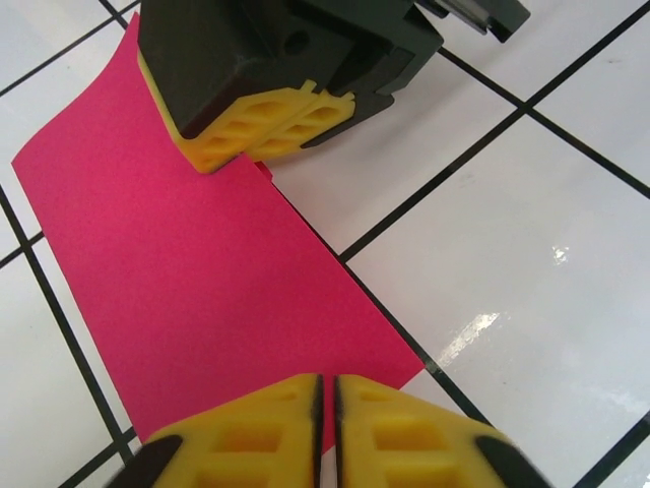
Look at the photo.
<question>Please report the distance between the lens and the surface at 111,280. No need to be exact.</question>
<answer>6 inches.</answer>
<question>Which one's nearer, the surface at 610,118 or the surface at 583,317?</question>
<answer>The surface at 583,317.</answer>
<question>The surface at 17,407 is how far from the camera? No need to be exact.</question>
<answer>6 inches.</answer>
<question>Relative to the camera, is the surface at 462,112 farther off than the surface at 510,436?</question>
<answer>Yes.</answer>
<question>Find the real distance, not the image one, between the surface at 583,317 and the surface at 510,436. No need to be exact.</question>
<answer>2 inches.</answer>
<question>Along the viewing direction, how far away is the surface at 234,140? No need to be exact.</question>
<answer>5 inches.</answer>
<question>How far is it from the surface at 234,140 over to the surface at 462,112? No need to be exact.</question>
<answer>4 inches.</answer>
